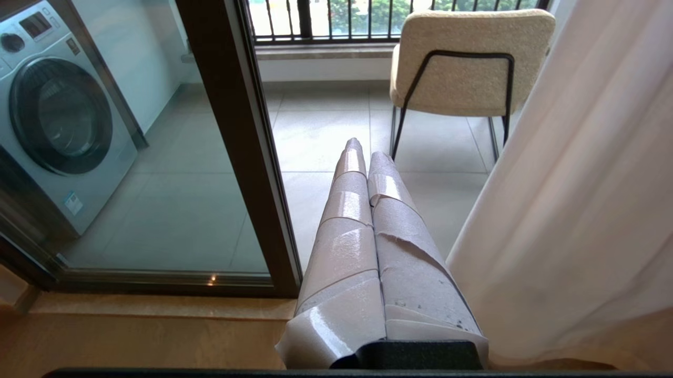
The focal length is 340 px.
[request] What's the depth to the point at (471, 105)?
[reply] Approximately 1.34 m.
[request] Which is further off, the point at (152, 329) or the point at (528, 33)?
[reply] The point at (152, 329).
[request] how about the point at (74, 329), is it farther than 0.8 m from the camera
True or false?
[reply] True.
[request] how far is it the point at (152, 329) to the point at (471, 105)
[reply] Approximately 1.49 m.
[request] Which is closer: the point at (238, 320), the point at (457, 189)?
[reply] The point at (238, 320).
